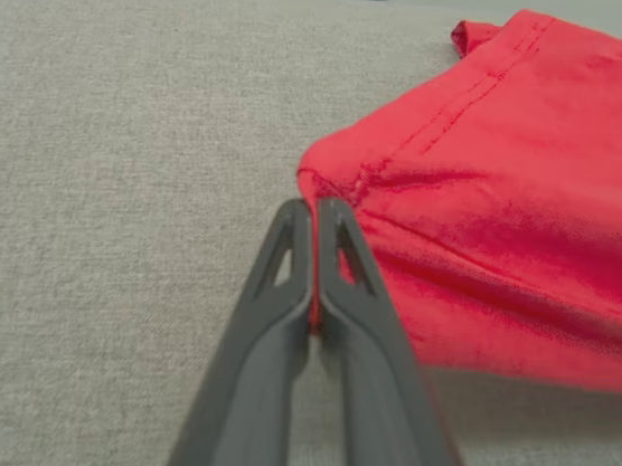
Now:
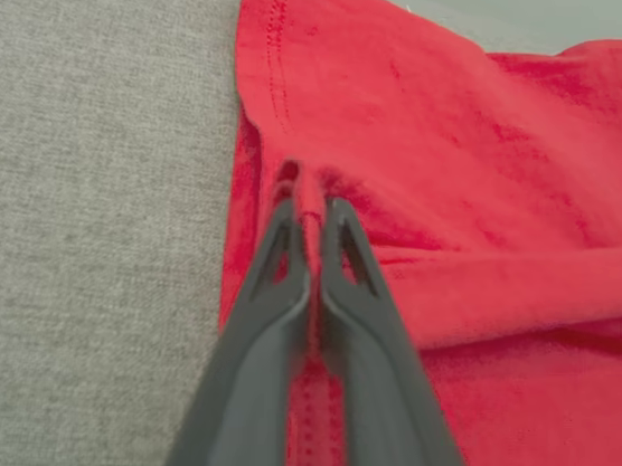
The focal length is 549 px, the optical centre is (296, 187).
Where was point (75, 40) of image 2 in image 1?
[185, 95]
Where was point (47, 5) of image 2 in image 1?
[158, 73]
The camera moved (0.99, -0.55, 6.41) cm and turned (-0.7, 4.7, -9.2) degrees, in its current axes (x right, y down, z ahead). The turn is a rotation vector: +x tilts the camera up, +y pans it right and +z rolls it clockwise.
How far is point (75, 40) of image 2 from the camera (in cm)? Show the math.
Same point in image 1: (185, 95)
Lens distortion: small
Without the rotation = (185, 95) rotated by (0.7, -4.7, 9.2) degrees = (154, 66)
Disparity in x = 154 - 75 = 79 px
Pixels from centre = 154 - 296 = -142 px
Depth = (focal length · move right - pixels from centre · move ahead) / disparity = (549 · 0.99 - (-142) · 6.41) / 79 = (543.51 - (-910.22)) / 79 = 1453.73 / 79 = 18.4 cm
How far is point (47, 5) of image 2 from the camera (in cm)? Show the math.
Same point in image 1: (158, 73)
Lens distortion: small
Without the rotation = (158, 73) rotated by (0.7, -4.7, 9.2) degrees = (130, 38)
Disparity in x = 130 - 47 = 83 px
Pixels from centre = 130 - 296 = -166 px
Depth = (focal length · move right - pixels from centre · move ahead) / disparity = (549 · 0.99 - (-166) · 6.41) / 83 = (543.51 - (-1064.06)) / 83 = 1607.57 / 83 = 19.4 cm
